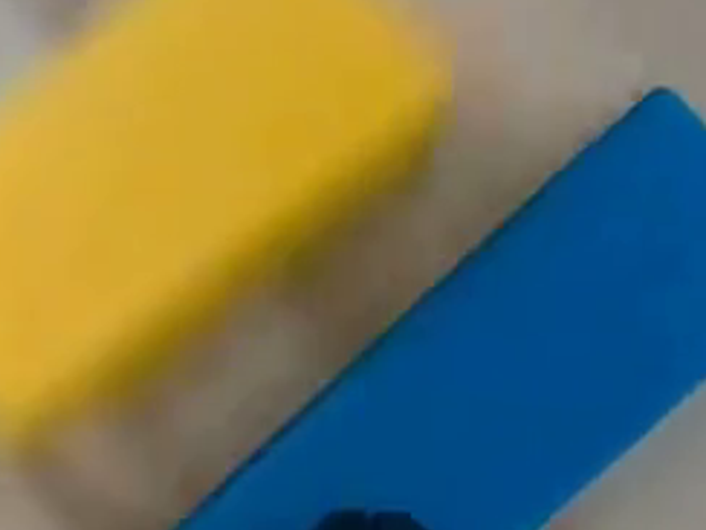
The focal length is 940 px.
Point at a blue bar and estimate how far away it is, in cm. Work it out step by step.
Position in the image: (504, 377)
Edge pixels: (383, 336), (548, 519)
Size in pixels = √((548 - 383)² + (519 - 336)²) = 246 px
True size ≈ 2.6 cm
Distance = focal length · true size / size in pixels = 940 · 2.6 / 246 = 9.9 cm
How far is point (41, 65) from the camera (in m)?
0.118
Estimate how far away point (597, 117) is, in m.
0.112
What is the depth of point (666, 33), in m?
0.111
